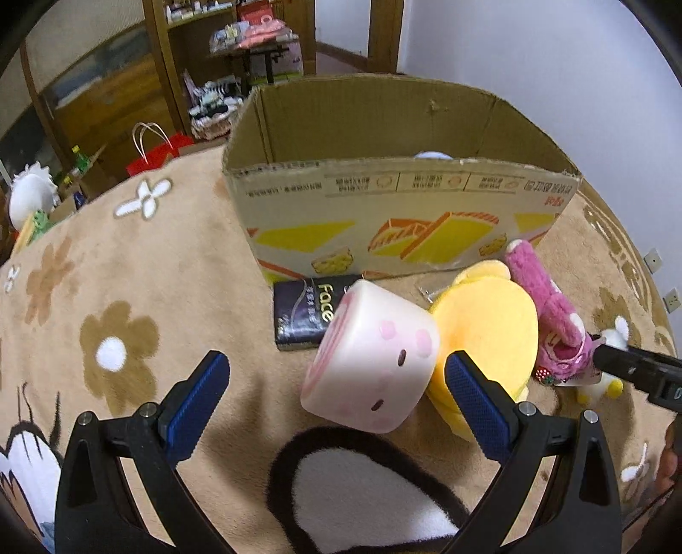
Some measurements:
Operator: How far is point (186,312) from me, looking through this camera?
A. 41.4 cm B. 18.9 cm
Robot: B. 18.9 cm
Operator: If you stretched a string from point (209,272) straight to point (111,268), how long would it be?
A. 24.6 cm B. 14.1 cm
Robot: B. 14.1 cm
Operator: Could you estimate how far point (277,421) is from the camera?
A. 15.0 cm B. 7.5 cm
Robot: A. 15.0 cm
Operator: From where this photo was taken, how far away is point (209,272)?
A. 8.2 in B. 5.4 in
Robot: A. 8.2 in
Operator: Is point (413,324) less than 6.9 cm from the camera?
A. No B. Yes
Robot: A. No
